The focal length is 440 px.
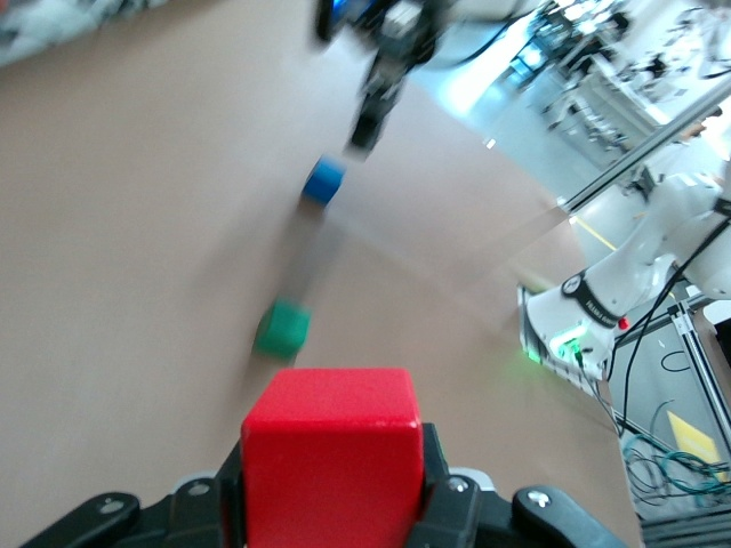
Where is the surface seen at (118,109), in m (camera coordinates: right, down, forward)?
(-0.373, -0.253, 0.652)

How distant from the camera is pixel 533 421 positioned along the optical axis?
30.59 inches

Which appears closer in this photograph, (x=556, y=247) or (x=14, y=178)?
(x=14, y=178)

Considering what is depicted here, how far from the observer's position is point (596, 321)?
86.5 cm

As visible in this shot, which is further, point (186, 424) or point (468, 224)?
point (468, 224)

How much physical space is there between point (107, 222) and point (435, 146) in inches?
34.72

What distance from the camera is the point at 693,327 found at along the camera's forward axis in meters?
1.44

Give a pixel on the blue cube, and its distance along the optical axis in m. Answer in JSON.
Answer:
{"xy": [323, 180], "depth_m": 0.757}

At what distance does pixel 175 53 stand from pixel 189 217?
392 mm

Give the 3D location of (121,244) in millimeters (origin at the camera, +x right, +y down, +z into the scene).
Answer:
(-300, -41, 533)

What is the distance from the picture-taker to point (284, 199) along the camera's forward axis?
74.4 cm

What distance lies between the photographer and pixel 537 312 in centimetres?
93.8

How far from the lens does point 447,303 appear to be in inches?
32.72

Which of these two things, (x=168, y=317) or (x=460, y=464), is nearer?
(x=168, y=317)

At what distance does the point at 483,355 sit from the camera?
0.81 metres

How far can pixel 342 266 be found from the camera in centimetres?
72.9

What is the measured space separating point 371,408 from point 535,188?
1480 mm

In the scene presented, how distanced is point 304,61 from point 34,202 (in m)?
0.74
